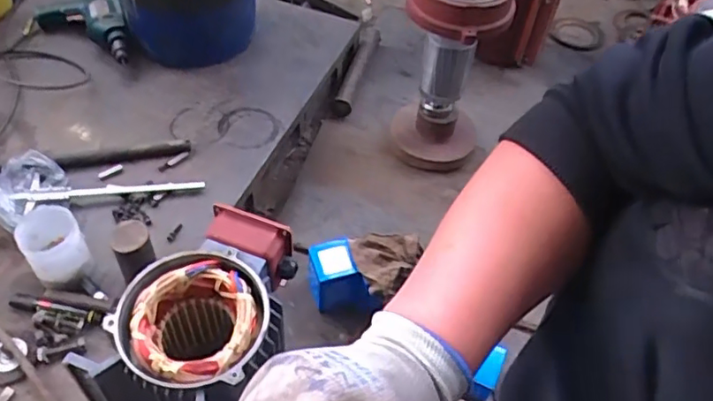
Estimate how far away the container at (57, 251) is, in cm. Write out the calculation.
Edge pixels: (33, 209), (76, 282)
Actual size ~ 11.4 cm
Size in the image = sqrt((76 - 33)**2 + (282 - 209)**2) = 85 px
Focal length ~ 590 px
Distance from the camera = focal length * actual size / size in the image = 590 * 11.4 / 85 = 79.1 cm
